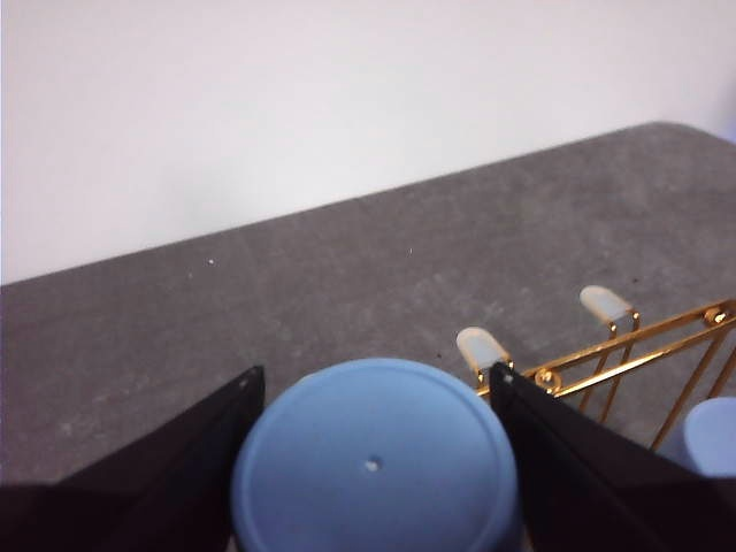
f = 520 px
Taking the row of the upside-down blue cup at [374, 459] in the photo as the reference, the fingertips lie above it.
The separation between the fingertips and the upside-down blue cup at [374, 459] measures 36 millimeters.
